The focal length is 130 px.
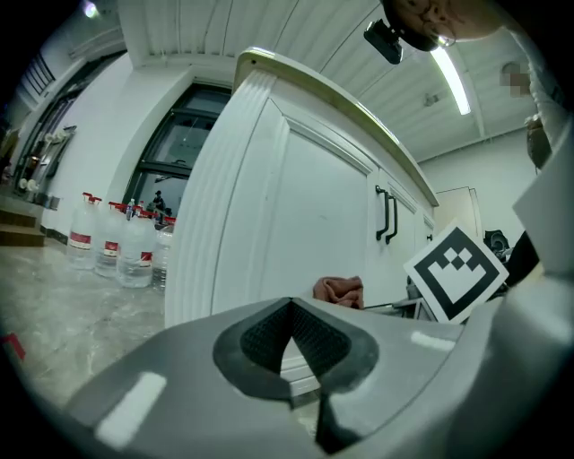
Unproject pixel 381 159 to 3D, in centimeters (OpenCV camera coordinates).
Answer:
(25.5, -19.1, 29.4)

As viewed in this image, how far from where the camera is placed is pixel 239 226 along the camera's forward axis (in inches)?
5.67

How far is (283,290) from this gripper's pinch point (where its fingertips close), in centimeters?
5.8

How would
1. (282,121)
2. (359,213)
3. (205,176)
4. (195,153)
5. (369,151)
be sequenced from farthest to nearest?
1. (195,153)
2. (369,151)
3. (359,213)
4. (282,121)
5. (205,176)

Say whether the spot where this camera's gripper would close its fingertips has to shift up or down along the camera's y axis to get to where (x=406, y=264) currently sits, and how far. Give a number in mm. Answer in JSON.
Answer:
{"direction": "up", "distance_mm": 24}

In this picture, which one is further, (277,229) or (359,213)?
(359,213)

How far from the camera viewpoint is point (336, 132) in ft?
0.751

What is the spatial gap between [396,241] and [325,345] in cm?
35.2

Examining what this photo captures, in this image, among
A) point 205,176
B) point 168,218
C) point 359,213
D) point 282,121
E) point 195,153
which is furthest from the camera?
point 195,153

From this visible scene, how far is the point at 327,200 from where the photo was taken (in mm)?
206

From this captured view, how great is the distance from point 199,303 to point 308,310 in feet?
0.377

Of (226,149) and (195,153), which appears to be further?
(195,153)

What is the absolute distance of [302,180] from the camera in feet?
0.620

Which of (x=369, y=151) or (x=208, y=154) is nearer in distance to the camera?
(x=208, y=154)

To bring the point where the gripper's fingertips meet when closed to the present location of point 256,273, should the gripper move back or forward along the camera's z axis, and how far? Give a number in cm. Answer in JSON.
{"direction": "forward", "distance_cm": 3.8}

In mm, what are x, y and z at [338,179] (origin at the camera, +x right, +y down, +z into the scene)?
(92, -89, 222)

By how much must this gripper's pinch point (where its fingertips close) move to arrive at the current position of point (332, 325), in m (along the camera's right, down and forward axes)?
(0.017, -0.001, -0.047)

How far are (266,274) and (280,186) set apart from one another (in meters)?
0.114

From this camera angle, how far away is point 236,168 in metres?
0.146

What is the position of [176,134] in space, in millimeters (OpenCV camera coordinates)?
(-1376, -1204, 1194)

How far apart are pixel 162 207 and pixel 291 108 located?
5.559 feet

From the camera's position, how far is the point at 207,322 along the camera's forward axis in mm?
62

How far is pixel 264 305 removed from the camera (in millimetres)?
94

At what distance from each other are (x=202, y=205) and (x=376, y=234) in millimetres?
298

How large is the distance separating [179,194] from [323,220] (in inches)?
65.16

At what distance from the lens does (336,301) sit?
5.71 inches

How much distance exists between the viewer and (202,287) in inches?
4.80
